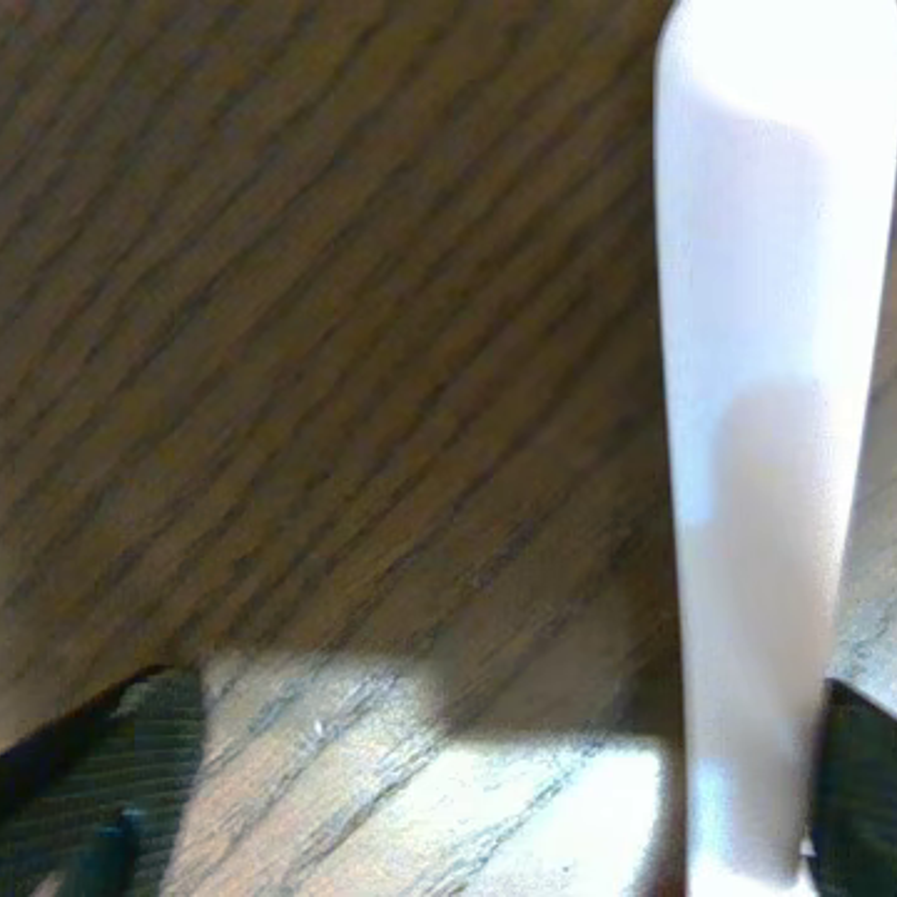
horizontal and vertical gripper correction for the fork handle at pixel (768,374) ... 2.9 cm to the right and 4.4 cm up
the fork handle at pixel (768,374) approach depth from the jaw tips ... 0.6 cm
